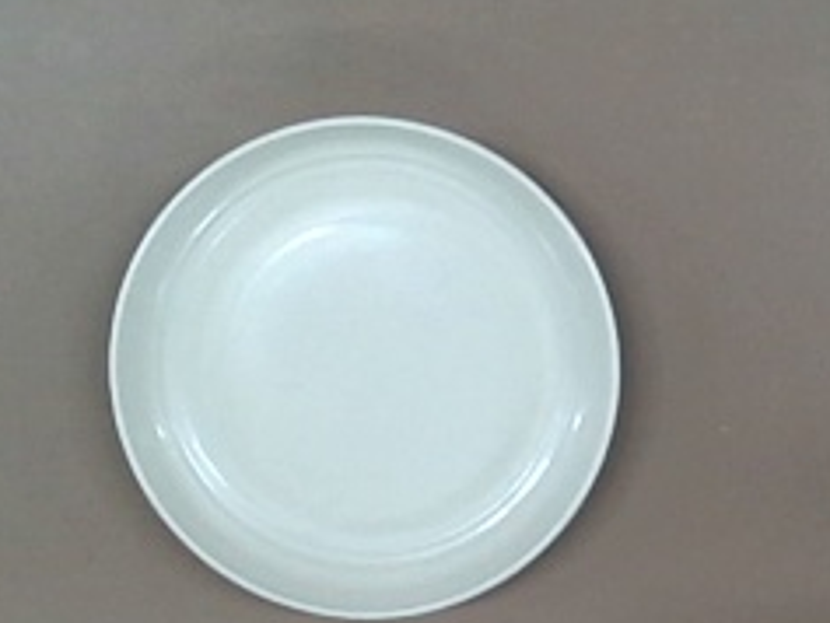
Input: Planning a pinch grasp on the beige plate: how wide is it? Tell me briefly.
Output: About 201 mm across.
Input: Checking: how far is the beige plate from my camera right now? Tell me briefly.
Output: Roughly 550 mm from the viewpoint.
